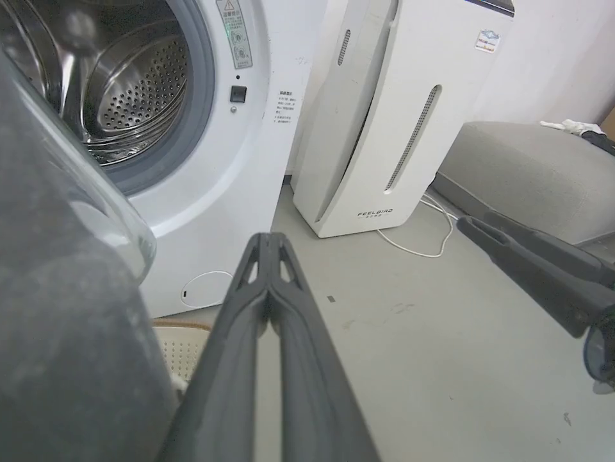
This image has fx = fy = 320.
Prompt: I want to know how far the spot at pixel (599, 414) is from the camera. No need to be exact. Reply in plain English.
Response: 75 cm, roughly.

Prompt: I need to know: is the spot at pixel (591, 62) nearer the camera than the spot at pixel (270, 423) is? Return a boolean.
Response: false

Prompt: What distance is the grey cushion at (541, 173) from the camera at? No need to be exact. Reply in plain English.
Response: Approximately 107 cm.

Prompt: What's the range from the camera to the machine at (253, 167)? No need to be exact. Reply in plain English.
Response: The camera is 49 cm from the machine at (253, 167).

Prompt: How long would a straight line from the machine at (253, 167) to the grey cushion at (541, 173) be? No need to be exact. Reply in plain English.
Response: The distance is about 103 cm.

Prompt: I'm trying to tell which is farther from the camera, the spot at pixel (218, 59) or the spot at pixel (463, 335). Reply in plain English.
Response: The spot at pixel (463, 335) is further.

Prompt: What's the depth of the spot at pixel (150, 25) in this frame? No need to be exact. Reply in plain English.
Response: Roughly 58 cm.

